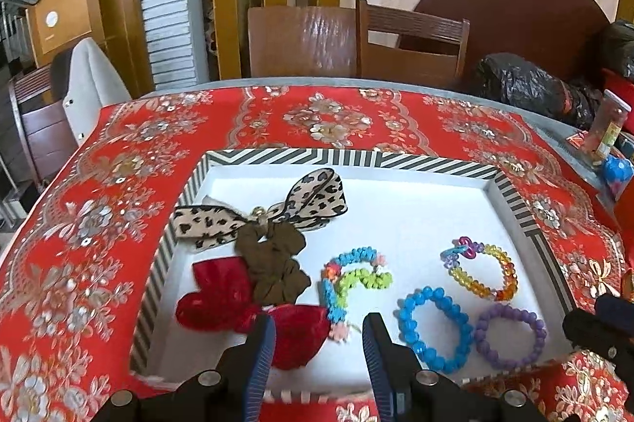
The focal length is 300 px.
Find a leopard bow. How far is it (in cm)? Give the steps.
Pixel: (323, 197)
Opposite edges: (177, 236), (343, 192)
Apparent size = sqrt((343 - 177)**2 + (236 - 192)**2) = 172 px
Real size ~ 13.6 cm
Distance = focal length * real size / apparent size = 300 * 13.6 / 172 = 23.7 cm
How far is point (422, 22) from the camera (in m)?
0.71
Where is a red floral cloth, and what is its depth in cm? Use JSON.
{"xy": [69, 246], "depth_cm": 24.4}
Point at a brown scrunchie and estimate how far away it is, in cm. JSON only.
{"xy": [277, 277], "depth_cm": 21.2}
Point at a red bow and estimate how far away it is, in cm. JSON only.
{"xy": [223, 305], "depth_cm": 18.5}
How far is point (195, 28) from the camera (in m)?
0.83
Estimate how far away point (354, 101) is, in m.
0.47
